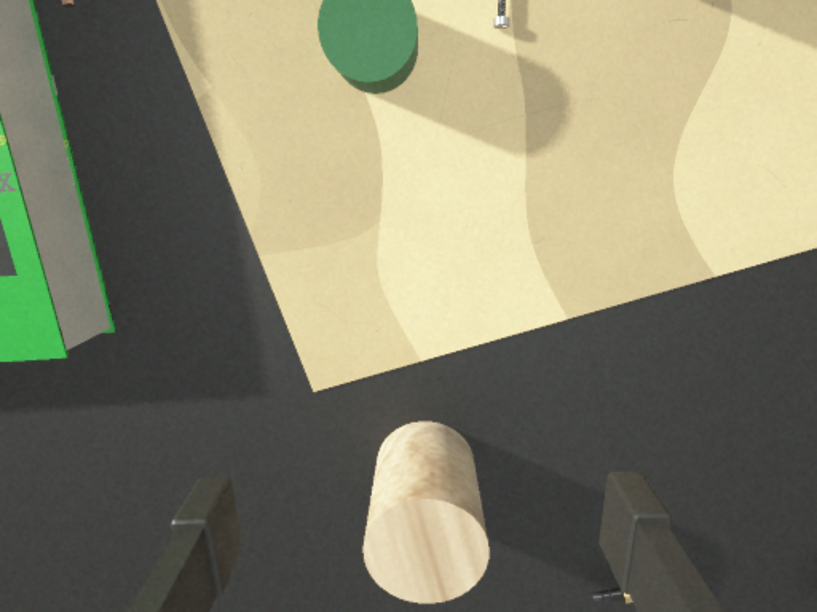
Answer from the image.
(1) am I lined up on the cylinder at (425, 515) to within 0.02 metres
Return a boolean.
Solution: False
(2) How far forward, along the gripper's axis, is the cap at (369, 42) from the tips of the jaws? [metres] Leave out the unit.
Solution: 0.079
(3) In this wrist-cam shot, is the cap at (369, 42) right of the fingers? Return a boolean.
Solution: False
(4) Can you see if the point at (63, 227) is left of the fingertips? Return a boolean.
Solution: True
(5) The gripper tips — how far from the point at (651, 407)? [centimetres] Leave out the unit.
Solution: 14.2
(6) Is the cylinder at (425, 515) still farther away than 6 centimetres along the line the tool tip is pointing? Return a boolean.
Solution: False
